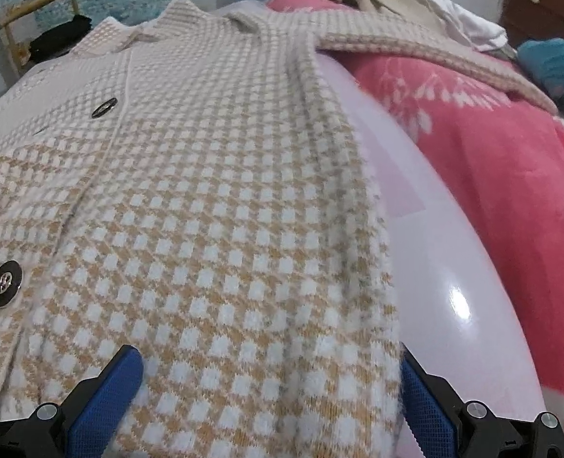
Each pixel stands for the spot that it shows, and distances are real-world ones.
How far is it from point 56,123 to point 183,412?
0.283m

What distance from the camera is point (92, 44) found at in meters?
0.344

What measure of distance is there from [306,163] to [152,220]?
0.281 ft

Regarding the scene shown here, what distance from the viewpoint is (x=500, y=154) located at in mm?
163

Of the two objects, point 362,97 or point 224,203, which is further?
point 362,97

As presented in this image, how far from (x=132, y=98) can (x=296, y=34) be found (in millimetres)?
177

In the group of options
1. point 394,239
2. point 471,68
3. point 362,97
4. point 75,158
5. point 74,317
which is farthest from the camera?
point 471,68

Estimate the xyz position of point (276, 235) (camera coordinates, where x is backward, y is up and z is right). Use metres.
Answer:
(-0.135, -0.003, -0.003)

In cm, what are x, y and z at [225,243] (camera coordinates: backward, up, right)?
(-13.0, -0.6, -2.5)

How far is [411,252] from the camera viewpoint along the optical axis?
0.138 metres

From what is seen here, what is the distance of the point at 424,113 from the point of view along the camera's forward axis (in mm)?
212

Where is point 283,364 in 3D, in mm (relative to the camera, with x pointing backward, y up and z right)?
(-97, -47, 1)

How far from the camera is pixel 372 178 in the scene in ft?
0.458

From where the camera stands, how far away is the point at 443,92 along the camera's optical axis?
8.39 inches

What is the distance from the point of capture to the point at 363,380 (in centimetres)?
8.3

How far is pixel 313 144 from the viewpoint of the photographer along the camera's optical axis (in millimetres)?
165

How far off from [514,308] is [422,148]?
0.133 meters

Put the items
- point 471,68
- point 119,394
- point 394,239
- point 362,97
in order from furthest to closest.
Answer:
1. point 471,68
2. point 362,97
3. point 394,239
4. point 119,394

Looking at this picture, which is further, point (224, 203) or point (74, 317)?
point (224, 203)

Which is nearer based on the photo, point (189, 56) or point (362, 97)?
point (362, 97)

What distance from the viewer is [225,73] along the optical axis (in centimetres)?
25.0

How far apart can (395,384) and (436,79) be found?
26.3 cm

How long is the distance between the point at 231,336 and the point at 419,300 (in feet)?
0.278
